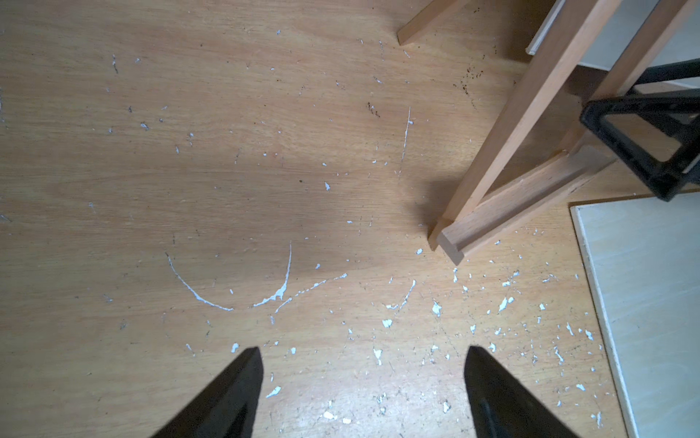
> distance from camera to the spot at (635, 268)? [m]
0.281 m
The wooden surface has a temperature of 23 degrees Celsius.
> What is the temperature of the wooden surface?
The temperature of the wooden surface is 23 degrees Celsius.
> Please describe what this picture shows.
The picture shows a worn wooden surface with scratches and pale flecks, a wooden frame and a black angular object at the upper right, a pale flat panel at the right edge, and two dark gripper fingers at the bottom.
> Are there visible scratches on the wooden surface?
Yes, the wooden surface has visible scratches.
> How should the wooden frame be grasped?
Firmly, by one of its wooden bars.
